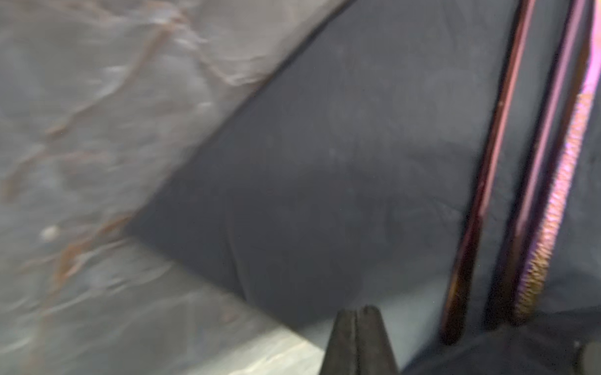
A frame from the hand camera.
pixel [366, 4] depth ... 7.7 cm.
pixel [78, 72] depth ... 6.9 cm.
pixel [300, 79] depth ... 8.0 cm.
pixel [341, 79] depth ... 8.3 cm.
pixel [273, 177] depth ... 8.8 cm.
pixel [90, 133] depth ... 7.4 cm.
